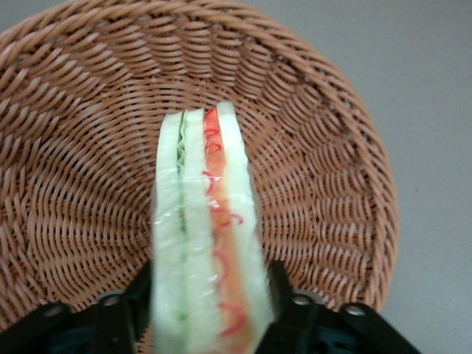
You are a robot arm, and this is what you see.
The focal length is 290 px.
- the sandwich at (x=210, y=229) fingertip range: 37 millimetres
